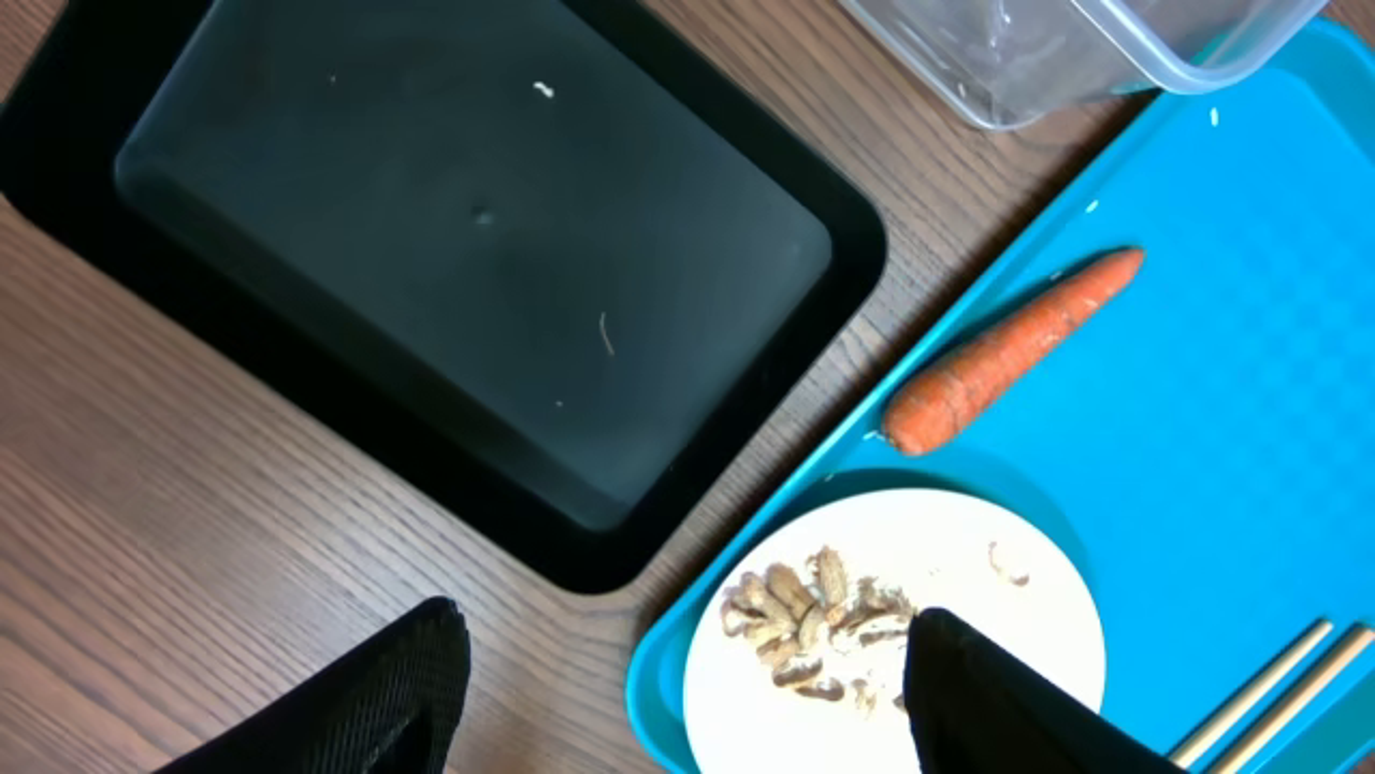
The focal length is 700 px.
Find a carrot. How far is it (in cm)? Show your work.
Position in the image: (967, 379)
Opposite edges: (893, 441), (1120, 251)
Apparent size = √((1120 − 893)² + (441 − 251)²) = 296 px
True size ≈ 12.4 cm
Depth = focal length × true size / apparent size = 700 × 12.4 / 296 = 29.3 cm
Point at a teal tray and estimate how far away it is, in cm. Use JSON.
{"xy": [1176, 448], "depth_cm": 31.2}
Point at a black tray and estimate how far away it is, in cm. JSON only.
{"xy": [641, 205], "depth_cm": 28.0}
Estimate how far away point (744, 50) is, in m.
0.27
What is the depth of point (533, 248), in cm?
28.2
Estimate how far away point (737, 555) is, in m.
0.30
